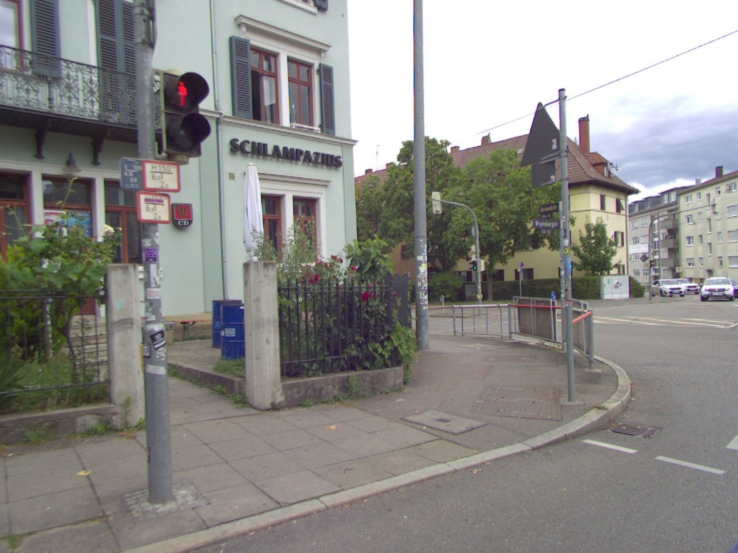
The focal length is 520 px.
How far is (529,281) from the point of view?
4277 centimetres

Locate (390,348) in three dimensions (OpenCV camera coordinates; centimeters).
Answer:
(29, 97, 720)

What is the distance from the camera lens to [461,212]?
122ft

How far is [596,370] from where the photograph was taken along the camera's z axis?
8.30 metres

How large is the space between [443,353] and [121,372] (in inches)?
249

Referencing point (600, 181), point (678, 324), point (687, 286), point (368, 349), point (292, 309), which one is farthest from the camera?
point (687, 286)

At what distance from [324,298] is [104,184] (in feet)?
20.7

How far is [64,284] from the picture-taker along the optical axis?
4.69 m

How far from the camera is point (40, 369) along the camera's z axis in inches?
256

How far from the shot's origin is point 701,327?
1587 cm

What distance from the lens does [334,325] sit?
272 inches

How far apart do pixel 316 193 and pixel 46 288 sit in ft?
30.9

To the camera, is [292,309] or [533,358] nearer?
[292,309]

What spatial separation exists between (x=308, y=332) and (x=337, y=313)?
60 centimetres

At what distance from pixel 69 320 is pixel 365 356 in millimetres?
3600

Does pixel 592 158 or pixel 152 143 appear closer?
pixel 152 143

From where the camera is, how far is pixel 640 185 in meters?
49.1

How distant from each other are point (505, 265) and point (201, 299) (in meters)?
40.0

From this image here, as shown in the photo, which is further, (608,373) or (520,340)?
(520,340)

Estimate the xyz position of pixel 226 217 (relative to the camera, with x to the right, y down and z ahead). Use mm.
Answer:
(-3378, -1333, 12012)

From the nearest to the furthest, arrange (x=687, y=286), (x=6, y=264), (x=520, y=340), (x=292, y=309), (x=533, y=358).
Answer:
1. (x=6, y=264)
2. (x=292, y=309)
3. (x=533, y=358)
4. (x=520, y=340)
5. (x=687, y=286)

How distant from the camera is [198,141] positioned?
364cm

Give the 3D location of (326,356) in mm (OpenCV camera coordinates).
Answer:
(-629, 1153, 7662)
